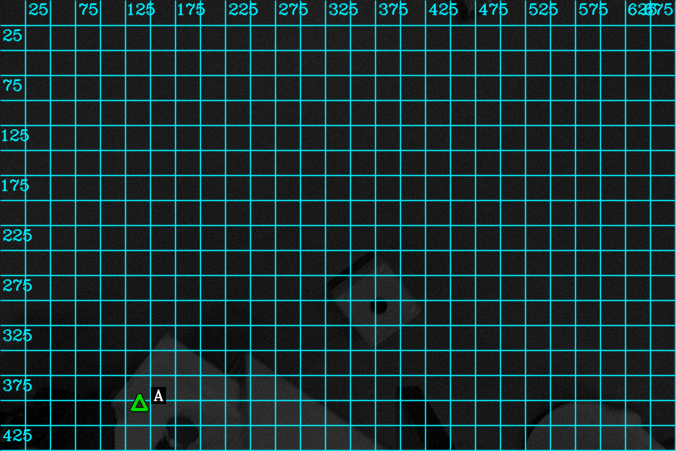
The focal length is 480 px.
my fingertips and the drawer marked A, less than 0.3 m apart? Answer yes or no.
No

